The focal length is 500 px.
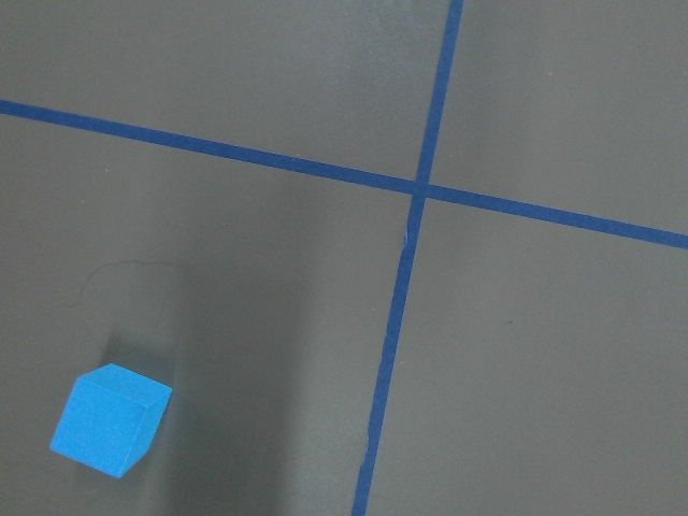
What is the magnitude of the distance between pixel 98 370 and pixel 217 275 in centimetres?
10.3

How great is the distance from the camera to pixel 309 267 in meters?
0.370

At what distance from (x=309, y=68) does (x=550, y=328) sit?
26.6 cm

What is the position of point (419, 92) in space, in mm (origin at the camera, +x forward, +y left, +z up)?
(373, -57, 123)

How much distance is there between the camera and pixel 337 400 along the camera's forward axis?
0.369 meters

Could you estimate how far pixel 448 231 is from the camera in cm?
37.2

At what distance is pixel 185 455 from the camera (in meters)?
0.367

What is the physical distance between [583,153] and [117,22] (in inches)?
14.34

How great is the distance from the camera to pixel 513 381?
37.0 cm

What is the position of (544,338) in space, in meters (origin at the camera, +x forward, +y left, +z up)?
(0.371, -0.150, -0.061)

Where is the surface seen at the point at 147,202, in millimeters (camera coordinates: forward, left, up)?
(370, 147, 40)

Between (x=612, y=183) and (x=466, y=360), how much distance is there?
6.82 inches

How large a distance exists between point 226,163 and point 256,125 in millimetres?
37

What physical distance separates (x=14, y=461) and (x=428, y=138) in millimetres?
391

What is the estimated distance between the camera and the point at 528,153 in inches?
14.69

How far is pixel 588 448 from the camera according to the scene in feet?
1.210

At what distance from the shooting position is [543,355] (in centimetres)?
37.0

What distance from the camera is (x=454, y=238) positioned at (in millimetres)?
372
